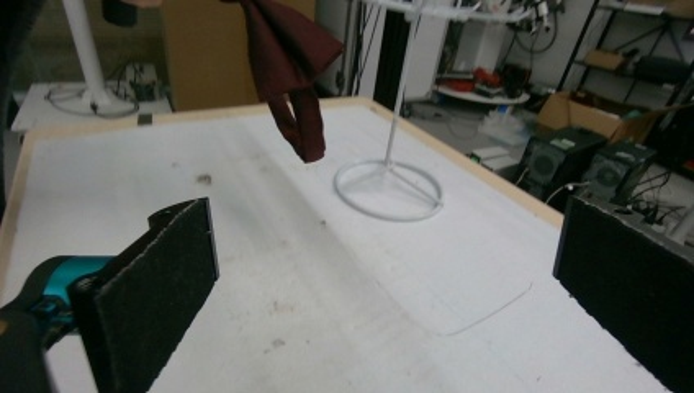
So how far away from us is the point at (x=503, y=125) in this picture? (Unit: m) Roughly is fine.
2.6m.
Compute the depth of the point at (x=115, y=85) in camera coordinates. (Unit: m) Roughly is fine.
2.3m.
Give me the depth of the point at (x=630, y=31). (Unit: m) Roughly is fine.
2.6m.
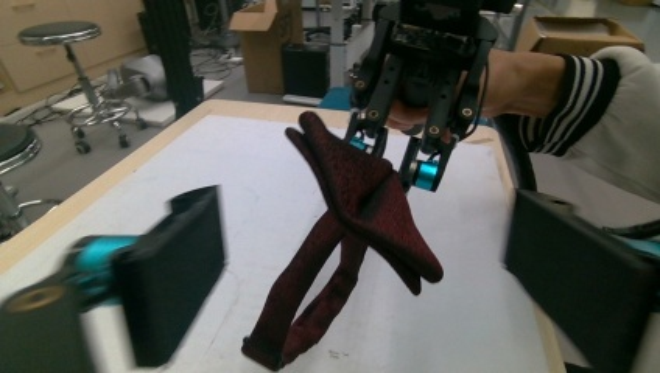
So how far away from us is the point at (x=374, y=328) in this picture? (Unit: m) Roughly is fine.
0.3m.
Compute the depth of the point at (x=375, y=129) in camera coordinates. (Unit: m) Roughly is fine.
0.2m.
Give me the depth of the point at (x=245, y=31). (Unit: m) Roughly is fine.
2.1m.
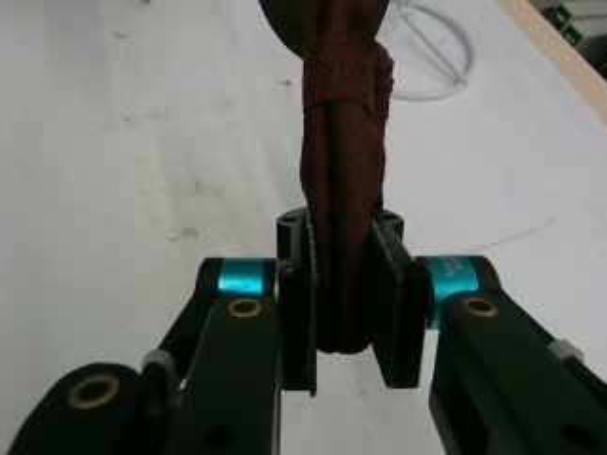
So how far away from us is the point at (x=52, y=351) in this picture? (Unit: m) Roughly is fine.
0.2m.
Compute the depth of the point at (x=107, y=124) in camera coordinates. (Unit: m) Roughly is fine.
0.3m.
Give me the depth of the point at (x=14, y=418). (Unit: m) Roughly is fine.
0.2m.
